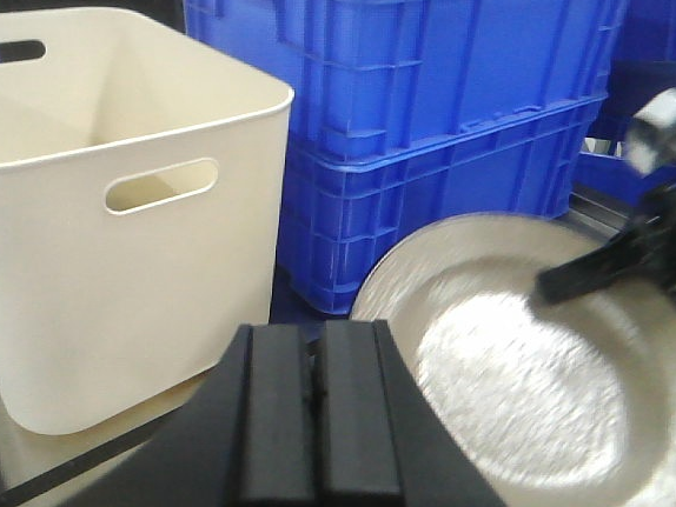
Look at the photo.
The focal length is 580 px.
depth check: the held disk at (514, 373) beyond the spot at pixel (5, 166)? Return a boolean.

True

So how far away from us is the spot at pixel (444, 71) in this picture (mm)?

486mm

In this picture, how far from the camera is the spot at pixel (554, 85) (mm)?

604mm

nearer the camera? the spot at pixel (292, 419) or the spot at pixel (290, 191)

The spot at pixel (292, 419)

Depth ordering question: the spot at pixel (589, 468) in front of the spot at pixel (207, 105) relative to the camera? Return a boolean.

True

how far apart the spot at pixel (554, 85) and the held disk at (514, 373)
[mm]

367mm

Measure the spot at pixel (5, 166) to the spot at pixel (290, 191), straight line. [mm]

279mm

